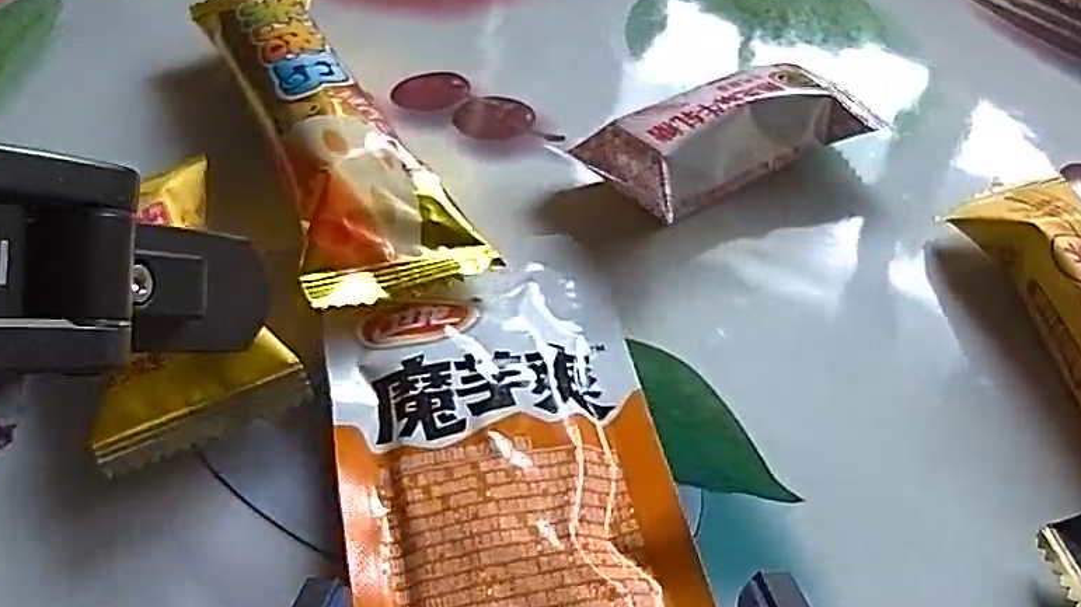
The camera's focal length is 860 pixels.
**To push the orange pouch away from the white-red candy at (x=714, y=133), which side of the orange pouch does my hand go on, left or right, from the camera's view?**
right

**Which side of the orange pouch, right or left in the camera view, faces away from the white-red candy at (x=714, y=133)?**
left

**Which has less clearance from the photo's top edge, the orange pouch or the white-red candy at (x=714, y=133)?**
the white-red candy

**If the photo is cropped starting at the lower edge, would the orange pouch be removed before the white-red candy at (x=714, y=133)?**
yes

